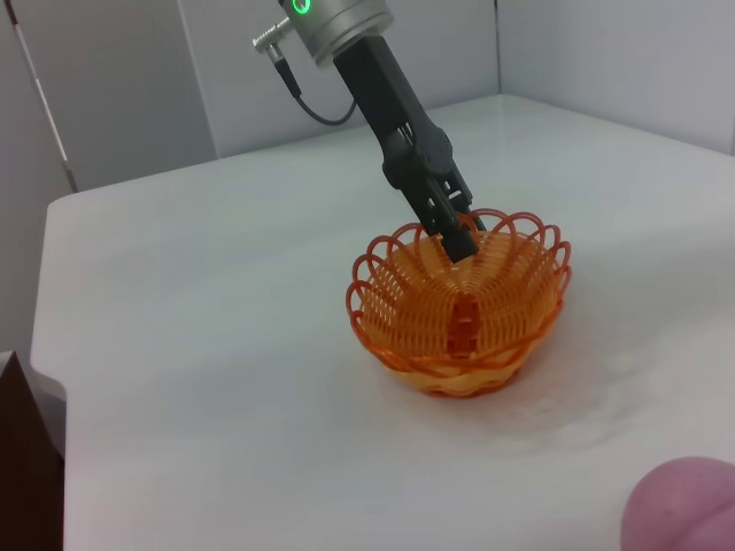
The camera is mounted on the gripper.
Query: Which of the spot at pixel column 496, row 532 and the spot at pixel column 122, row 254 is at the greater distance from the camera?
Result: The spot at pixel column 122, row 254 lies farther out.
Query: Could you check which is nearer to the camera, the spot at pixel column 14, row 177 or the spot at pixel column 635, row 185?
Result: Should be the spot at pixel column 635, row 185.
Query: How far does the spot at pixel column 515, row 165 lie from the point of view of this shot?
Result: Depth: 26.8 inches.
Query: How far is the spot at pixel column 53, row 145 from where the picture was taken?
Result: Its depth is about 40.9 inches.
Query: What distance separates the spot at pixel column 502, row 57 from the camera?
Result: I'd estimate 37.3 inches.
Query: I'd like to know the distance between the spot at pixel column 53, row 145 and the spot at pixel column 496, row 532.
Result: Just about 38.2 inches.
